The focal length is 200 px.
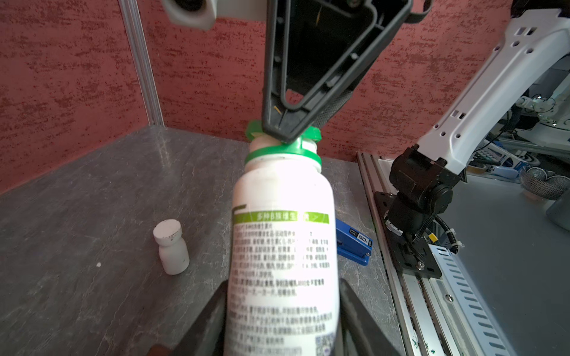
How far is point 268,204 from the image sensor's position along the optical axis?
0.086 meters

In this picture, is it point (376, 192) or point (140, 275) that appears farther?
point (376, 192)

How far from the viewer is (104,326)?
233 mm

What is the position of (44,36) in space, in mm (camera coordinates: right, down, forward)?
(-494, -272, 416)

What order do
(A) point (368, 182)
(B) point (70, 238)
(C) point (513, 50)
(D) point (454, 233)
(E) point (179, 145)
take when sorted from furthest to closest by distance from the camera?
(E) point (179, 145)
(A) point (368, 182)
(D) point (454, 233)
(B) point (70, 238)
(C) point (513, 50)

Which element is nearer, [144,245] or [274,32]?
[274,32]

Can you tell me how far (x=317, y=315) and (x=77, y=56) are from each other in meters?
0.720

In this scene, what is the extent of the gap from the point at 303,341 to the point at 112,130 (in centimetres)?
75.4

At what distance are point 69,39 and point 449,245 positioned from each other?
3.005 feet

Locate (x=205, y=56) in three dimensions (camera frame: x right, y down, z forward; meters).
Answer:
(-0.236, -0.343, 0.611)

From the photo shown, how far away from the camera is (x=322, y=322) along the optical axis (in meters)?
0.071

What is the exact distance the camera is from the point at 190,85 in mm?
662

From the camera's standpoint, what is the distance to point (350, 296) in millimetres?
81

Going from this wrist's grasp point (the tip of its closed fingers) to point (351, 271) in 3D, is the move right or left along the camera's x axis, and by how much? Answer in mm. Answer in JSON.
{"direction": "right", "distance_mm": 111}

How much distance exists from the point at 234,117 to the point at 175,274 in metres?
0.515

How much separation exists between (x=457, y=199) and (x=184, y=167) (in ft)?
2.290

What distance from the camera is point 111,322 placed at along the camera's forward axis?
0.778 ft

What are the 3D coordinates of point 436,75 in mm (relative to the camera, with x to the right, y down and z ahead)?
(409, -252, 531)

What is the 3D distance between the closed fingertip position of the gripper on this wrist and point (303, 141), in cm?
6.9

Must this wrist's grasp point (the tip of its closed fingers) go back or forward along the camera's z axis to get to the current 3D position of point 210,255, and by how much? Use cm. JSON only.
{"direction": "forward", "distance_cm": 22.5}

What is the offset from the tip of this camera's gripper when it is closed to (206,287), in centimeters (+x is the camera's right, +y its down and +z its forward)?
(-10.6, 9.4, 18.5)

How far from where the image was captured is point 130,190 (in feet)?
1.380

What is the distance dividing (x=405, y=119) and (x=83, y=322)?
2.527ft

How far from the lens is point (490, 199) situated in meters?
0.529

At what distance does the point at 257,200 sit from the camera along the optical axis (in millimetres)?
89

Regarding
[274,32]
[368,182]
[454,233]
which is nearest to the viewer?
[274,32]

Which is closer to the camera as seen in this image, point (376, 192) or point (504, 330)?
point (504, 330)
